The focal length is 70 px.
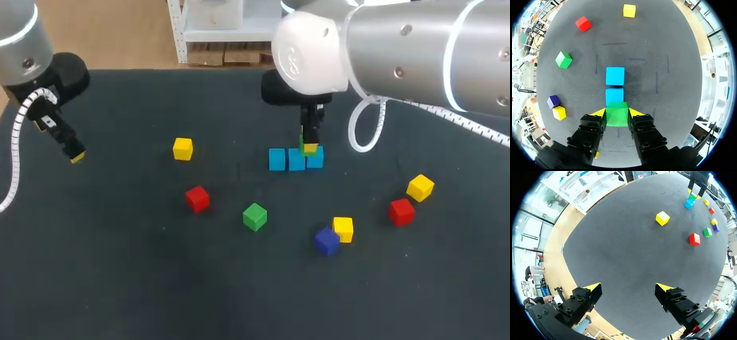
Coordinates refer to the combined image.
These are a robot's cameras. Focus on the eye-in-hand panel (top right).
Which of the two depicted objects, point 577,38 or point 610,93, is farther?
point 577,38

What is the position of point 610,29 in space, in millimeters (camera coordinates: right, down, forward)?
(-22, -127, 147)

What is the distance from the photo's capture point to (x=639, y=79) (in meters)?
0.15

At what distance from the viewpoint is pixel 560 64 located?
12.7cm

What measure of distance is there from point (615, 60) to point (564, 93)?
161mm

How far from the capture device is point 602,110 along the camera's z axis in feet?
0.31

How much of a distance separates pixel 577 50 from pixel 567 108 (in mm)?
158

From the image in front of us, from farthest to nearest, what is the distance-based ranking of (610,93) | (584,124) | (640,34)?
1. (640,34)
2. (610,93)
3. (584,124)

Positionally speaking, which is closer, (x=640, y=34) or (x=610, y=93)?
(x=610, y=93)

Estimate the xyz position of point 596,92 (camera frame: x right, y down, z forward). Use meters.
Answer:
(-0.049, 0.021, 0.153)

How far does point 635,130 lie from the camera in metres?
0.06

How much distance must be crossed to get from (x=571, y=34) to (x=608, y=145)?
351 millimetres

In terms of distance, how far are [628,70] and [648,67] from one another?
44 millimetres

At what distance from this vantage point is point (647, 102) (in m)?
0.15

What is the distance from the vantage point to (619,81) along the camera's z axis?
0.12 metres

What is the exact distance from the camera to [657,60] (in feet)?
0.47

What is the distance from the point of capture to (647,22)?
0.14m
